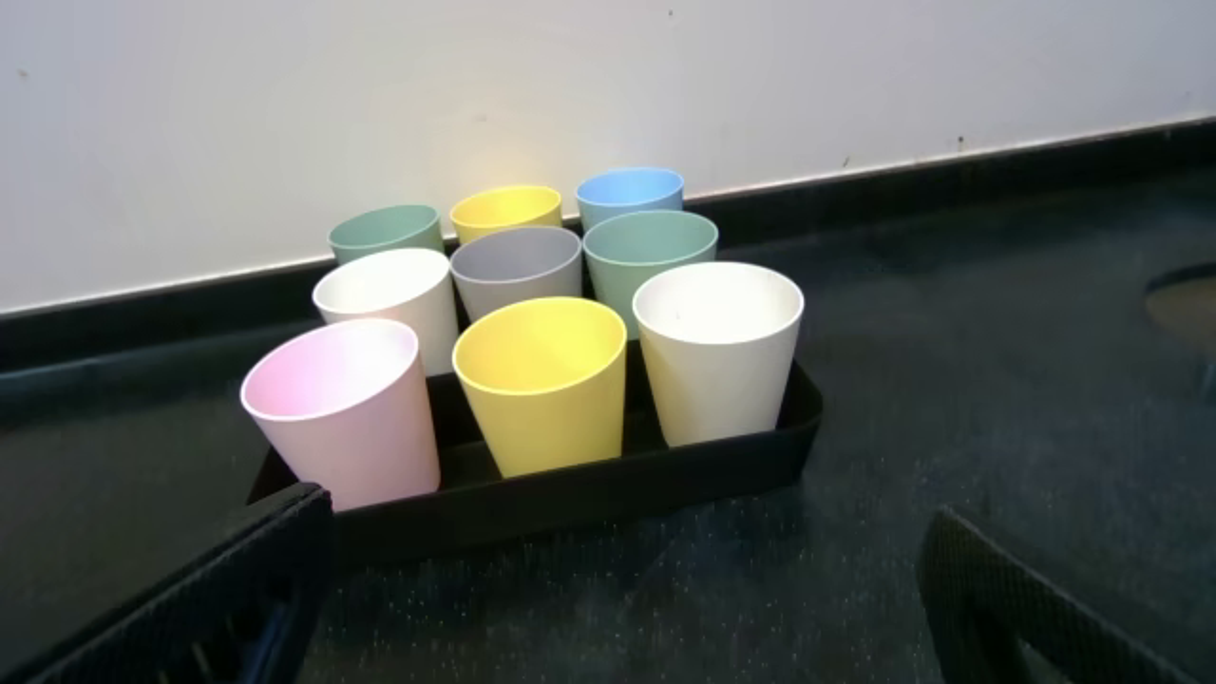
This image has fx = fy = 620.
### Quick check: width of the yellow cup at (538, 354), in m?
About 0.07 metres, judging by the image.

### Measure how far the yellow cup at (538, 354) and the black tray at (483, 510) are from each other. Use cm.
~8 centimetres

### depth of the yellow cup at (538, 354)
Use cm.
The depth is 32 centimetres.

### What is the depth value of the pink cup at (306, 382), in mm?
It's roughly 307 millimetres from the lens.

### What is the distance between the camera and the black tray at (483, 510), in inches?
I'd say 11 inches.

